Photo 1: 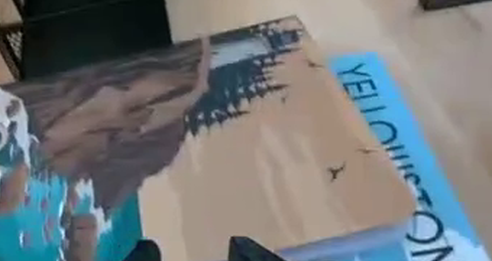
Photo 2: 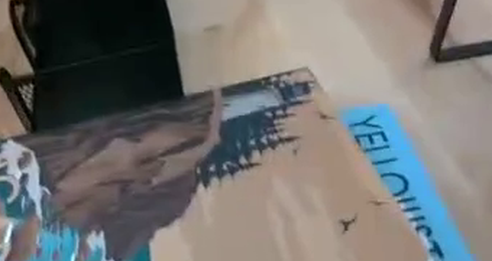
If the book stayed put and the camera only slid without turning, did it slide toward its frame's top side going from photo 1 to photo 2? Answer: yes
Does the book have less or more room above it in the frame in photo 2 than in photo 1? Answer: more
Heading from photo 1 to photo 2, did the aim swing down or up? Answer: up
